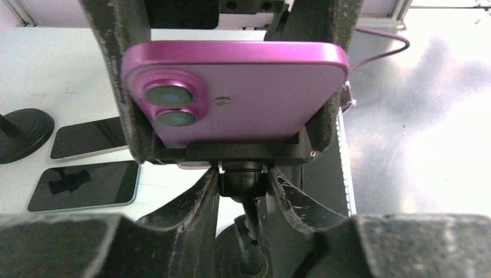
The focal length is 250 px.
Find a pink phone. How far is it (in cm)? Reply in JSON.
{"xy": [237, 92], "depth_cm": 8.1}
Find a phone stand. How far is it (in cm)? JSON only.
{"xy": [28, 124], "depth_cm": 42.8}
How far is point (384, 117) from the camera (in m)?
0.417
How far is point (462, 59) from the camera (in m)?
0.502
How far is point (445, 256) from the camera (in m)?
0.030
